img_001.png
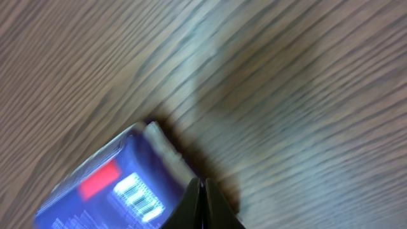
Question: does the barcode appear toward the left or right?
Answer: Left.

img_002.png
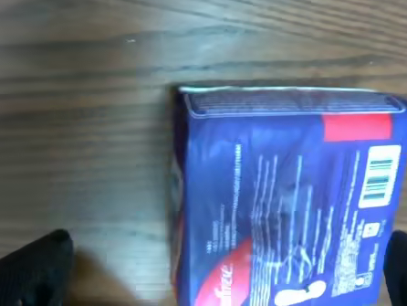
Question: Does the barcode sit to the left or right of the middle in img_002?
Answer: Right.

